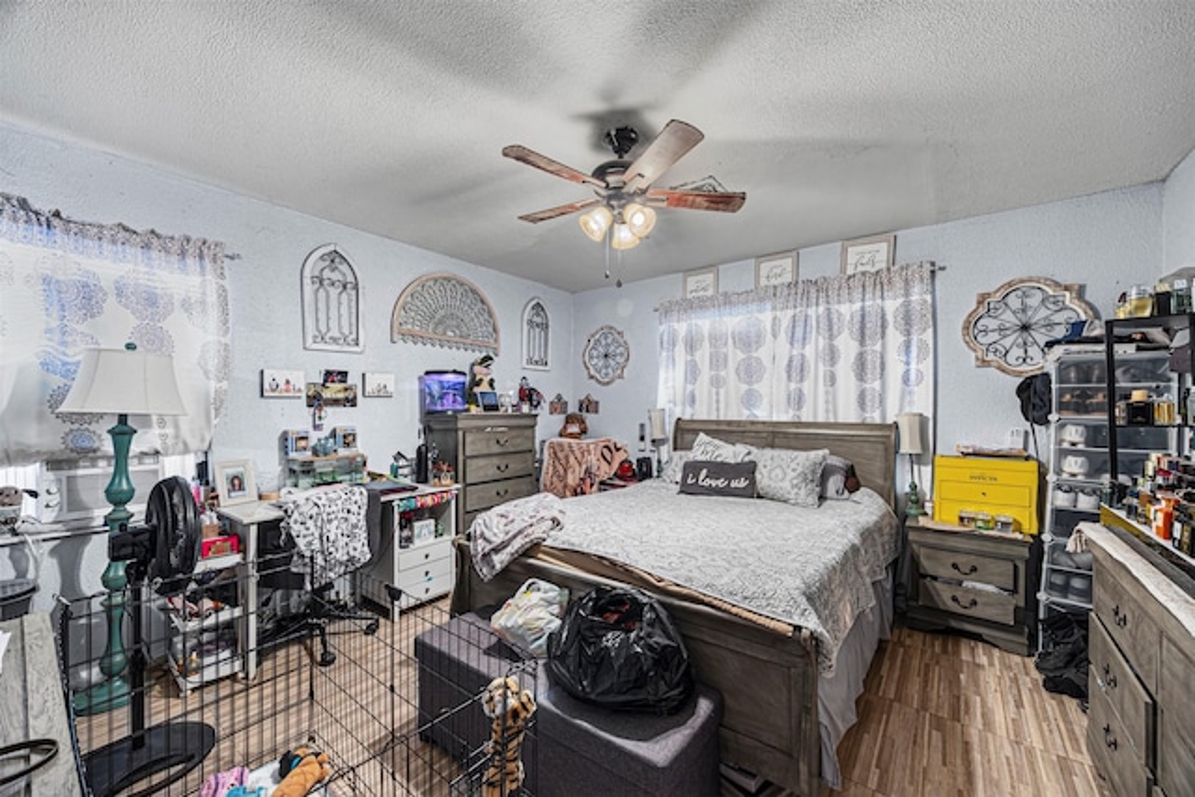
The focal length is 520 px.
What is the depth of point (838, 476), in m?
3.422
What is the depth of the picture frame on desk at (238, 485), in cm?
291.0
